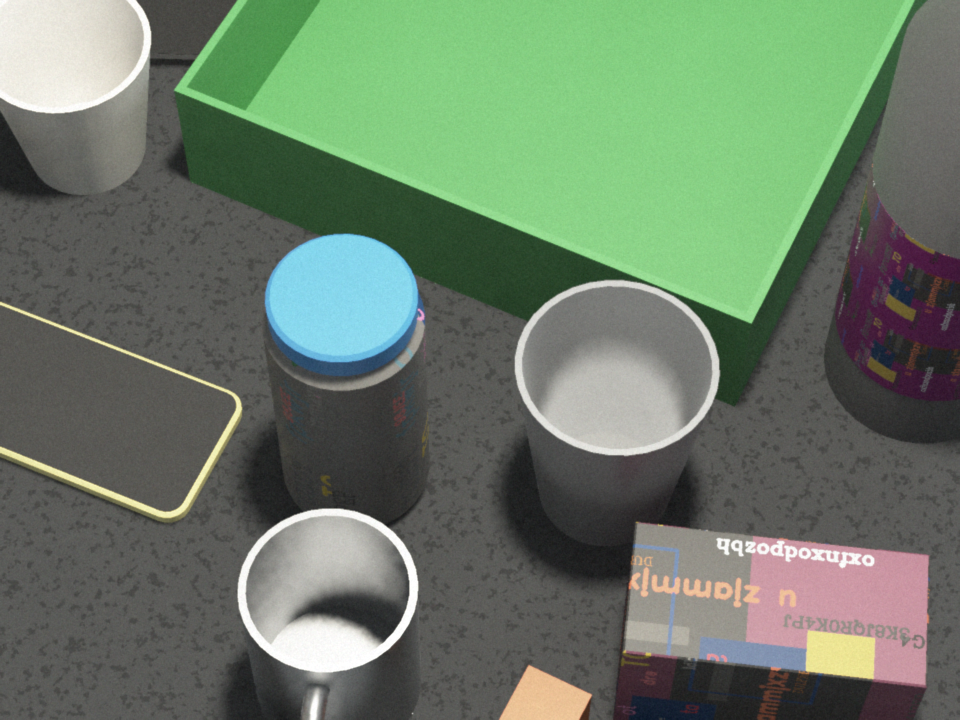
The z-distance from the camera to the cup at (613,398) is 41 inches.
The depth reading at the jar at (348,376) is 37 inches.
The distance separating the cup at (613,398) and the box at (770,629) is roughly 6 inches.
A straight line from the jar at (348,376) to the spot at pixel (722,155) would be 12 inches long.
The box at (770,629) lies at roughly 37 inches from the camera.
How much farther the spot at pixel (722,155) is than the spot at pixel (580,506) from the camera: 6 inches.
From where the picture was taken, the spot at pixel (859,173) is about 46 inches away.
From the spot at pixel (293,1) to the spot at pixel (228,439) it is 10 inches.
